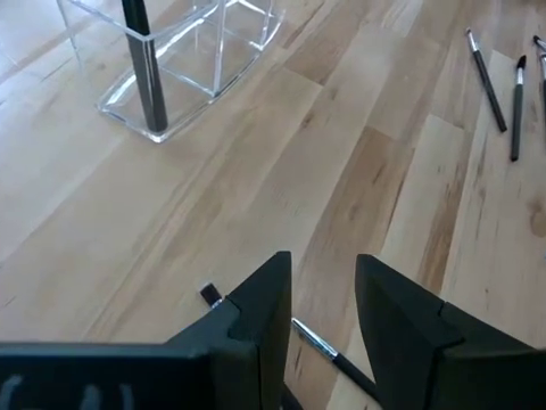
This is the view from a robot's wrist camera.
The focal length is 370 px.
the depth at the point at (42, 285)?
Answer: 18.9 cm.
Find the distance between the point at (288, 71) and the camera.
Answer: 30.2 cm.
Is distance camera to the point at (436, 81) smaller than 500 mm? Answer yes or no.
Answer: Yes.
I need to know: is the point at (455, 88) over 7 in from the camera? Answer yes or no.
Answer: Yes.
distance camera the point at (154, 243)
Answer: 20.9 cm.
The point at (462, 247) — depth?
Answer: 24.2 cm.
